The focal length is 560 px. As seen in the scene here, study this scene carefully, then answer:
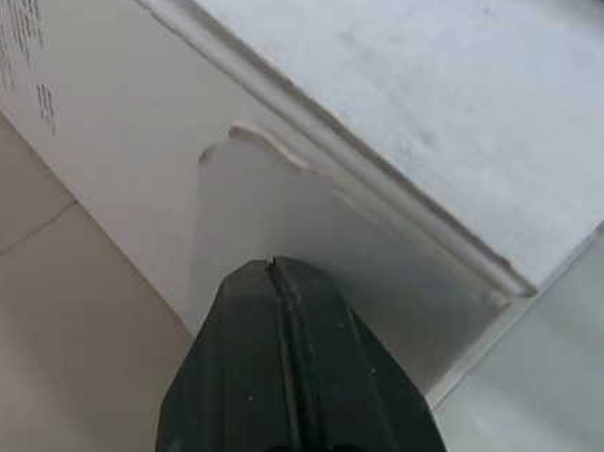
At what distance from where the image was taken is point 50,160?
168 millimetres

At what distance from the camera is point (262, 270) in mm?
93

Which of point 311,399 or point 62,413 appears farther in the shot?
point 62,413

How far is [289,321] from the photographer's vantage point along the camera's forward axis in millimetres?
77

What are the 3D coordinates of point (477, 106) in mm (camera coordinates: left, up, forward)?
(-29, 20, 97)

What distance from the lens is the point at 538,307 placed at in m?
0.184

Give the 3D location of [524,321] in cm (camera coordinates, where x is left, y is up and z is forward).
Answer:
(-6.8, -3.0, 17.8)

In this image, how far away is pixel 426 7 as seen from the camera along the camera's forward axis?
0.384ft

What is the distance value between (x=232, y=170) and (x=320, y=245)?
0.022 meters

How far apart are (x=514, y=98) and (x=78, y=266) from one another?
12.0 cm

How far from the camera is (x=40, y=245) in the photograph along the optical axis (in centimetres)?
15.7

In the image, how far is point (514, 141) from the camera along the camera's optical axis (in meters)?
0.092

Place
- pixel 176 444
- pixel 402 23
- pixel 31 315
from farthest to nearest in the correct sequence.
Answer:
pixel 31 315
pixel 402 23
pixel 176 444

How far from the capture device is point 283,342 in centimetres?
7.3

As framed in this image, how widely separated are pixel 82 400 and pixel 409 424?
9.5 centimetres

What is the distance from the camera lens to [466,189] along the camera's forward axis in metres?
0.081

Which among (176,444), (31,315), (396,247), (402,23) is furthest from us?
(31,315)

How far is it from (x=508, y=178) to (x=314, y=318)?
0.118ft

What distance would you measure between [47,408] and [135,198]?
0.183 feet

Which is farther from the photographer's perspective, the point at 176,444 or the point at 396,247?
the point at 396,247

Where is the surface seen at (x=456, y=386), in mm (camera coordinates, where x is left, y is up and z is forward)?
(-42, -44, 155)

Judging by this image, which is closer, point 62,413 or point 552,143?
point 552,143
